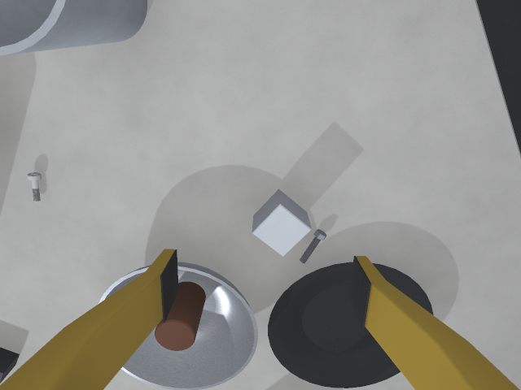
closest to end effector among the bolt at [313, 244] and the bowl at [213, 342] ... The bolt
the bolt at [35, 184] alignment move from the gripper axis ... Left: 18.5 centimetres, then up: 1.7 centimetres
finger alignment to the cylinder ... Left: 6.4 centimetres, then down: 8.3 centimetres
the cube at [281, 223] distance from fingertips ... 8.2 centimetres
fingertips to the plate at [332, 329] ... 19.1 centimetres
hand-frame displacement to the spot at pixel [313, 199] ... Right: 4.1 centimetres, then up: 0.3 centimetres, then forward: 11.2 centimetres
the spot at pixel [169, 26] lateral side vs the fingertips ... Left
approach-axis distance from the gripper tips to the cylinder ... 7.0 centimetres
